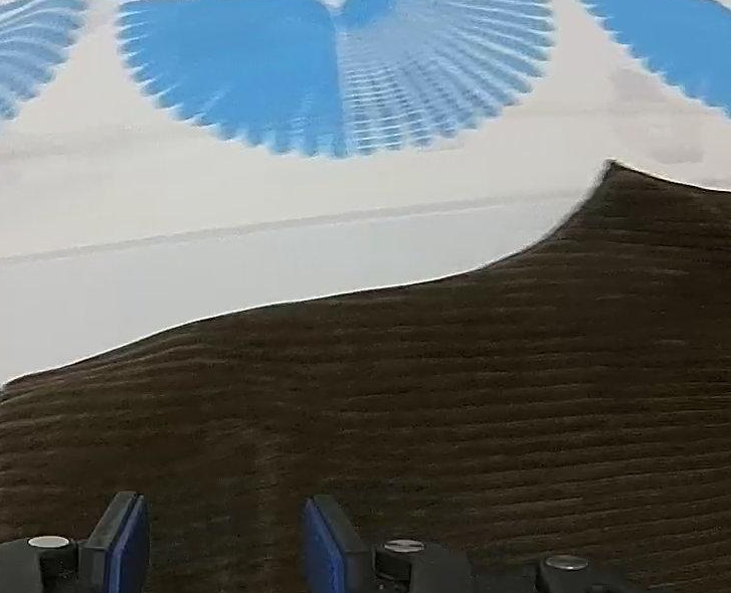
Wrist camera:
Which one is more in the foreground, the point at column 656, row 159 or the point at column 375, row 393? Answer: the point at column 375, row 393
Estimate how far from the lens the point at column 130, row 40 is. [centimeters] Answer: approx. 42.0 cm
What distance separates the point at column 542, row 62 from the camera (centimeters)? Answer: approx. 43.0 cm
48 cm — is the point at column 523, row 498 closer than that to the camera? (yes/no) Answer: yes
I want the one farther from the camera, the point at column 98, row 302 or the point at column 292, row 88. Answer: the point at column 292, row 88
If you stretched a string from the point at column 292, row 88 straight to the point at column 375, row 393, how long would it be (centimeters)? Answer: approx. 20.1 cm
